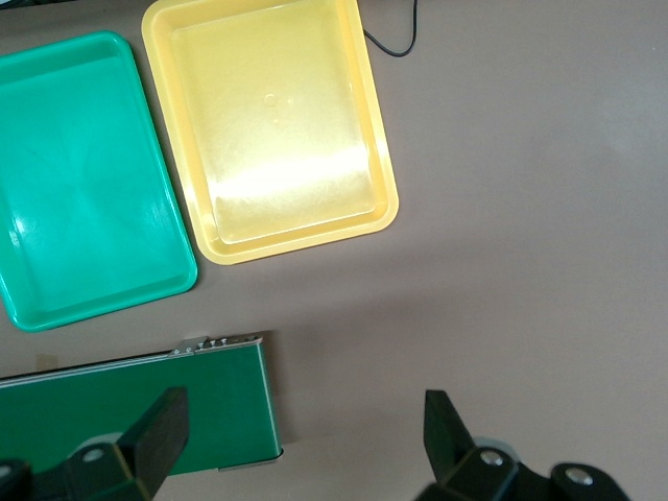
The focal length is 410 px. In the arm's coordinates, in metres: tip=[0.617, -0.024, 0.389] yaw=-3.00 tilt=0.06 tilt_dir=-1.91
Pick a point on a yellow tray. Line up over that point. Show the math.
Yellow tray: pixel (270, 124)
Going straight down, the gripper lands at: (318, 277)
Gap right in the picture ≈ -0.060 m
Gap up in the picture ≈ 0.204 m
Picture right, in the arm's axes = (cos(yaw), sin(yaw)) = (cos(-3.00), sin(-3.00)) = (-0.990, -0.141)
Picture up, in the arm's axes = (-sin(yaw), cos(yaw)) = (0.141, -0.990)
Move = gap right · picture right + gap up · picture up = -0.060 · (-0.990, -0.141) + 0.204 · (0.141, -0.990) = (0.088, -0.193) m
Target = tip + move = (0.617, -0.024) + (0.088, -0.193) = (0.705, -0.217) m
Length of the move = √(0.088² + (-0.193)²) = 0.212 m
Lined up already (within 0.02 m)? 0.212 ≥ 0.02, so no
